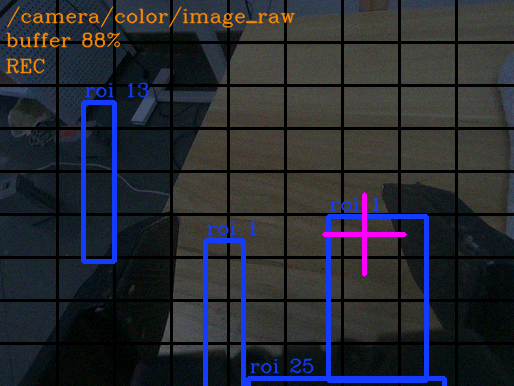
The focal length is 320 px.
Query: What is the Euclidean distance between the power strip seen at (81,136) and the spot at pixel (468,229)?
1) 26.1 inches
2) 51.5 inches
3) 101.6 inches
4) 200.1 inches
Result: 2
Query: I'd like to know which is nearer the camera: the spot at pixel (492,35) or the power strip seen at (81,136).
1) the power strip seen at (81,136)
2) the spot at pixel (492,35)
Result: 2
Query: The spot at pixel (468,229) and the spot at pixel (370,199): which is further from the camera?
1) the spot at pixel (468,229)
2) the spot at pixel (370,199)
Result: 2
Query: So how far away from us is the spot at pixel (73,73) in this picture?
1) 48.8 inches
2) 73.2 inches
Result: 1
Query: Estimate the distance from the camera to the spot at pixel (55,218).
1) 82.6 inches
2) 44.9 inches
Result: 2
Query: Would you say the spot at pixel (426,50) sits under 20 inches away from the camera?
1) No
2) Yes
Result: 2
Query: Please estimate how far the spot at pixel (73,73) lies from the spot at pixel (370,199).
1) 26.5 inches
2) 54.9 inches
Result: 2
